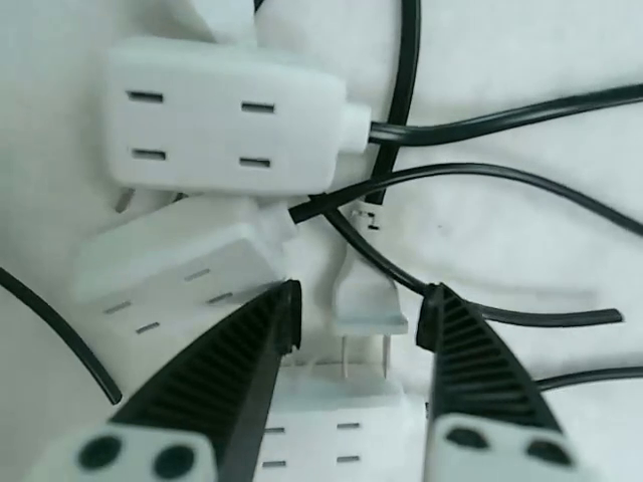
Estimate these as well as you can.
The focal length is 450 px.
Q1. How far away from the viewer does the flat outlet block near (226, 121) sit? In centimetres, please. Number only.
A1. 9.4

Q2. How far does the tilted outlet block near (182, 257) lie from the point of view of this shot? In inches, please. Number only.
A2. 4.2

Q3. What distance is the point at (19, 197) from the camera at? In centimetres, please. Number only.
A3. 13.1

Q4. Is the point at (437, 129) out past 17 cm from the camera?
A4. nope

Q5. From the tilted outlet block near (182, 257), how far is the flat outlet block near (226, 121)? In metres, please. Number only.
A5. 0.034

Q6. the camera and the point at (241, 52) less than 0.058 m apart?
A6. nope

